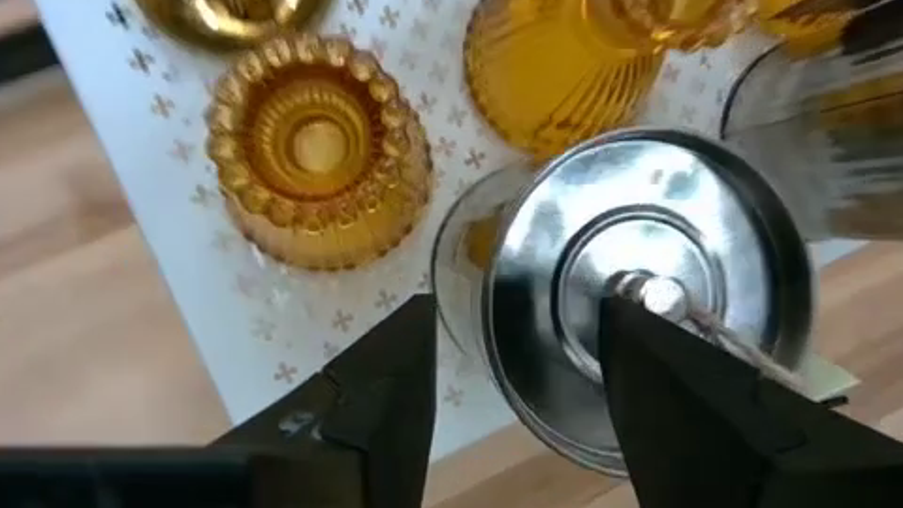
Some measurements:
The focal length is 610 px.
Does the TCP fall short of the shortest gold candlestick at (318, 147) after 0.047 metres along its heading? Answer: Yep.
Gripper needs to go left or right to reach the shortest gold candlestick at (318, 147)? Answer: left
